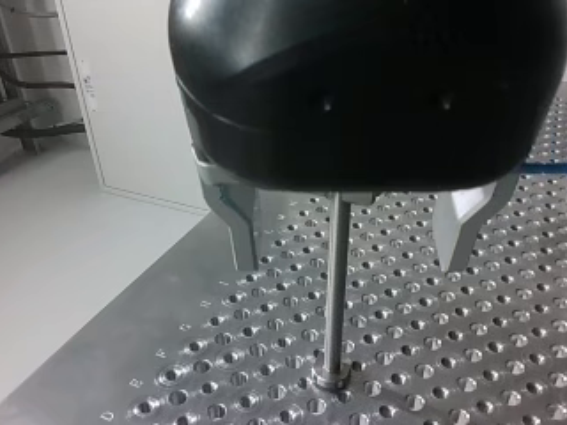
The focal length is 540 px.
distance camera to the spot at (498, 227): 0.36m
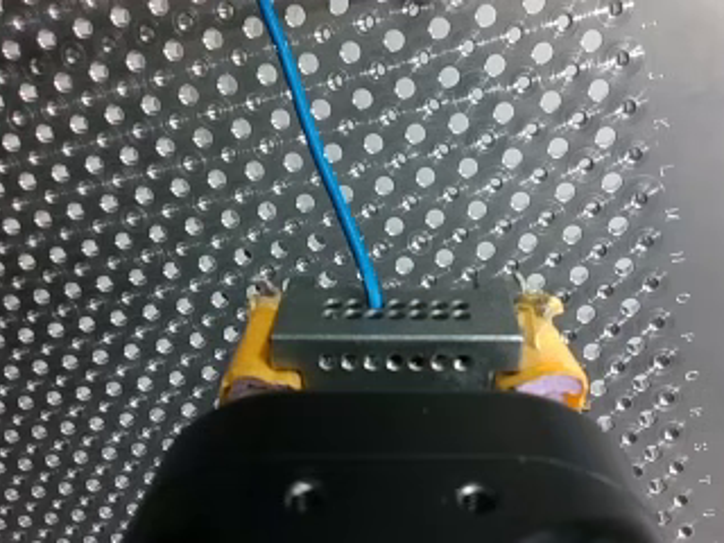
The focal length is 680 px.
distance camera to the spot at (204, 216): 0.34m
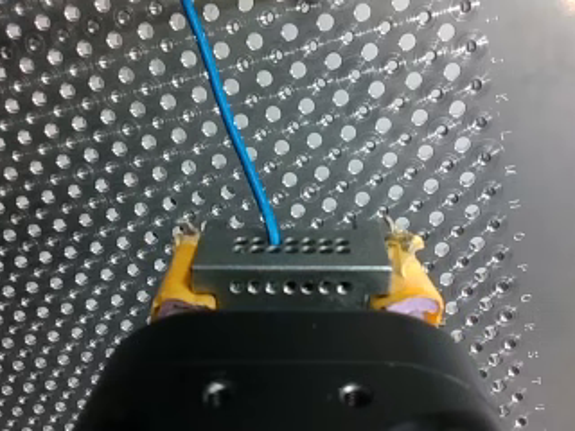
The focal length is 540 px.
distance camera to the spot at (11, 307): 0.39m
